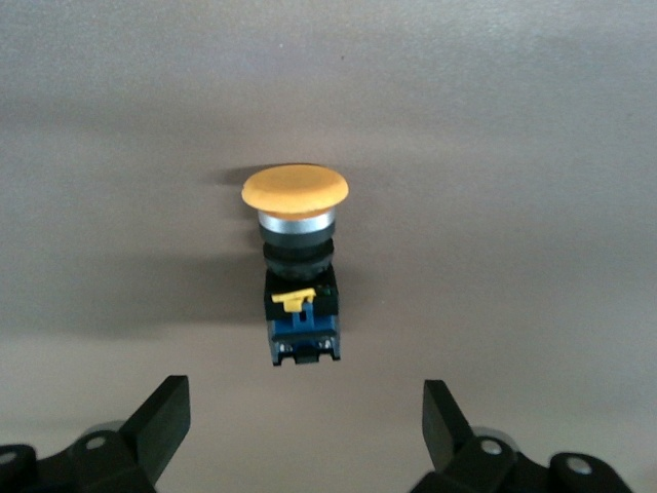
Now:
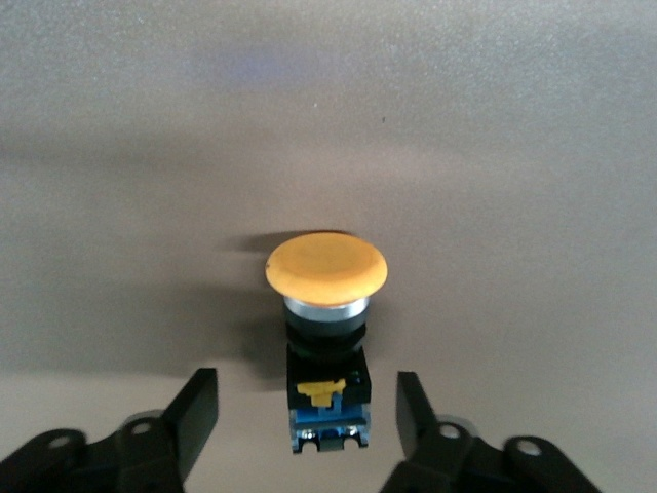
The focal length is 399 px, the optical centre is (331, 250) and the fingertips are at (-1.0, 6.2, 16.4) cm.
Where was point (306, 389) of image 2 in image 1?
[279, 296]
